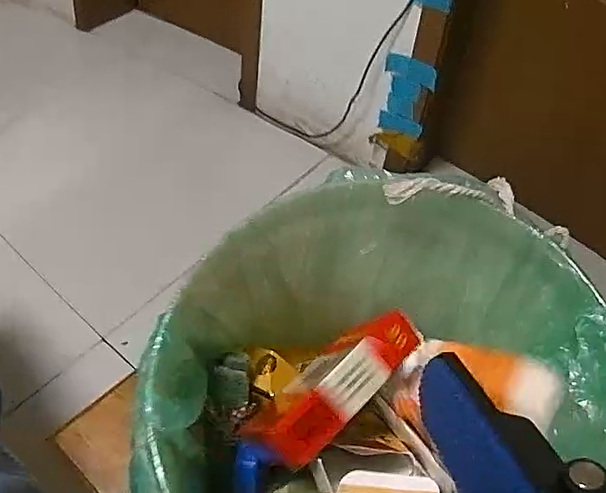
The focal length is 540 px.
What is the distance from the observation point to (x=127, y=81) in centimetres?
163.1

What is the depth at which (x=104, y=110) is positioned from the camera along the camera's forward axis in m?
1.52

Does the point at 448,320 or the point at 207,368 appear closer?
the point at 207,368

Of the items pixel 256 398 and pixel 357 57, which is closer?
pixel 256 398

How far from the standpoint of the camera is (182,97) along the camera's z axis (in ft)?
5.24

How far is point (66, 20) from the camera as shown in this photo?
189.1 cm

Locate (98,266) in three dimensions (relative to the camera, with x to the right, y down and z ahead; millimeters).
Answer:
(-458, 48, 1142)

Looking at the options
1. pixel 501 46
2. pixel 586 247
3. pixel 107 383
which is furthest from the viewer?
pixel 586 247

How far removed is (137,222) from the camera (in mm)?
1240

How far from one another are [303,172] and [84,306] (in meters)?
0.68

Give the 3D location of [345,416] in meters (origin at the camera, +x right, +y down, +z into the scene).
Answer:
(0.024, 0.088, 0.269)

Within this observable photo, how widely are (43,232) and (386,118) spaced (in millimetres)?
891

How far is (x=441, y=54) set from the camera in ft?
3.71

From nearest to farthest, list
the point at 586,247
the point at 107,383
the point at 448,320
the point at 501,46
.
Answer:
the point at 448,320, the point at 107,383, the point at 501,46, the point at 586,247

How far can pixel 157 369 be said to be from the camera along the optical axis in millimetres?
216

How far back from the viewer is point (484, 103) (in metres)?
1.34

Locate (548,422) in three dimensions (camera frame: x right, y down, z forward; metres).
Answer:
(0.144, 0.100, 0.274)

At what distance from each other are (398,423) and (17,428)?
2.817ft

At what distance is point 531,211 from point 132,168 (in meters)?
1.12

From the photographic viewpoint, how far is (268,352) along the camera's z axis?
0.30 metres

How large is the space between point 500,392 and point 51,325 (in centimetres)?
97.3

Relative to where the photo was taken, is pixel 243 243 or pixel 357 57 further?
pixel 357 57

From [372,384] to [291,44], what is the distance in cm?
122.4
